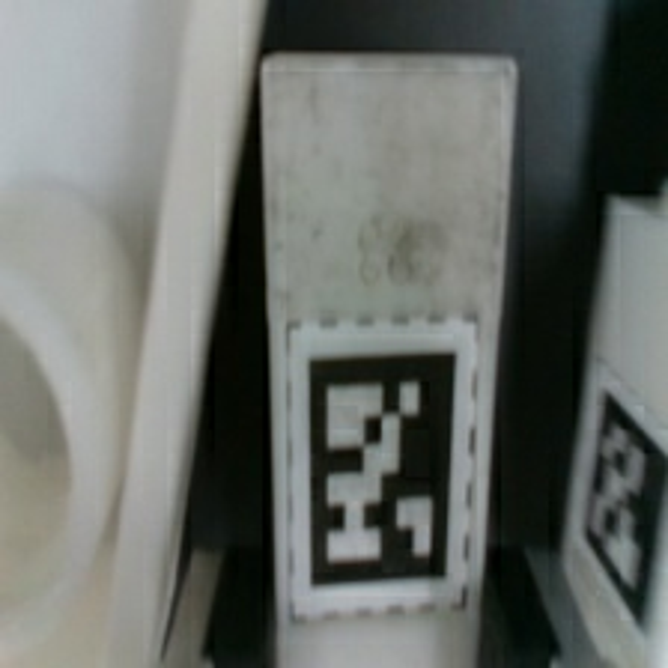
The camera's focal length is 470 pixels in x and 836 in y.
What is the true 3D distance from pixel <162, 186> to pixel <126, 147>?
Roughly 0.7 cm in a straight line.

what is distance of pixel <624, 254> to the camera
The depth is 9.0 cm.

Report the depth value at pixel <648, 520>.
It's about 8.5 cm away.

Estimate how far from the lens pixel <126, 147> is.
Maybe 7.9 cm.

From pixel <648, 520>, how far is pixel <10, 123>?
The distance is about 11.6 cm.

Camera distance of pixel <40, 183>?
Approximately 7.9 cm.

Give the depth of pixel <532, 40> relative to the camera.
It's roughly 8.7 cm from the lens.

